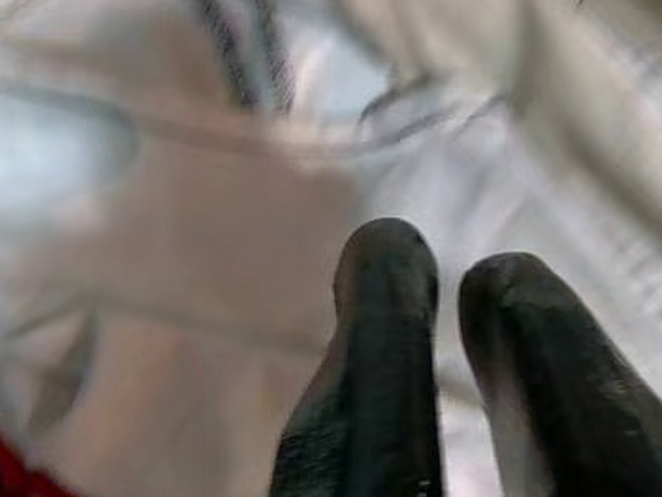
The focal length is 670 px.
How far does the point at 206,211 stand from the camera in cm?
18.5

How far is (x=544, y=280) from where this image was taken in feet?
0.28

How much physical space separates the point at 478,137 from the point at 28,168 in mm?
120

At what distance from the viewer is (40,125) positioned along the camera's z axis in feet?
0.59

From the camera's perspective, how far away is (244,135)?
0.628ft

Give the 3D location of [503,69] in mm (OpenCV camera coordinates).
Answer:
(49, -52, 184)

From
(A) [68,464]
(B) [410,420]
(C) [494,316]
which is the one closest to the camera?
(B) [410,420]

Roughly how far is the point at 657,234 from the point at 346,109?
0.09 meters

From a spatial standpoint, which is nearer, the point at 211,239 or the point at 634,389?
the point at 634,389

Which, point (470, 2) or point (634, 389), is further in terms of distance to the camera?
point (470, 2)

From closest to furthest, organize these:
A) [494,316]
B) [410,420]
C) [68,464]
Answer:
1. [410,420]
2. [494,316]
3. [68,464]

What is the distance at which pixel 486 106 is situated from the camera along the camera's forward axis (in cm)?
18.4

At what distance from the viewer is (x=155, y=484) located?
0.16 meters

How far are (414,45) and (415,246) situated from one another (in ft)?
0.35

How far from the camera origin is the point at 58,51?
0.634 ft

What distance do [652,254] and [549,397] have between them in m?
0.13

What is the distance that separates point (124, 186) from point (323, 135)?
5.6cm

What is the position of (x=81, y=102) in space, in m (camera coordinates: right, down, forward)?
(-0.068, -0.040, 0.185)

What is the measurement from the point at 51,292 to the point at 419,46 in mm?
117

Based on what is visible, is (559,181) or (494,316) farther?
(559,181)

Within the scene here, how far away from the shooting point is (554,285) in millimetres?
84

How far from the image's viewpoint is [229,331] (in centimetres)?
17.9

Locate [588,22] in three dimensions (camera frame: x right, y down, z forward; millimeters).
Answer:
(71, -63, 175)
